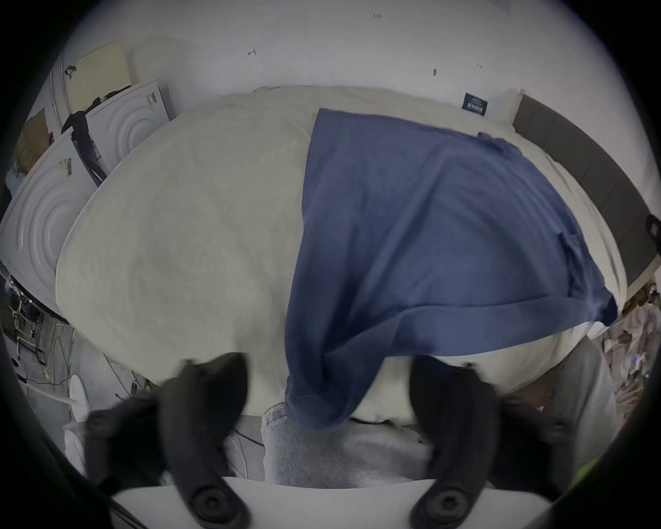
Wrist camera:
**Question:** Which of pixel (429,290) and pixel (242,152) is at the front, depth-wise? Reply in plain English.
**Answer:** In the comparison between pixel (429,290) and pixel (242,152), the closer to the camera is pixel (429,290).

**Question:** From this vantage point, how far off is pixel (371,304)? Answer in inches. Reply in plain English.
**Answer:** Pixel (371,304) is at a depth of 6.2 inches.

**Question:** Given pixel (311,115) and pixel (260,349), return the one closer to the camera. Reply in plain English.
**Answer:** Looking at pixel (311,115) and pixel (260,349), what sits nearer the lens is pixel (260,349).

**Question:** Need depth of pixel (275,248) from the camera. Answer in inches. Reply in plain English.
**Answer:** In this image, the depth of pixel (275,248) is roughly 6.4 inches.

**Question:** Pixel (184,340) — depth? Answer in inches. Reply in plain English.
**Answer:** The distance from the camera to pixel (184,340) is 4.9 inches.

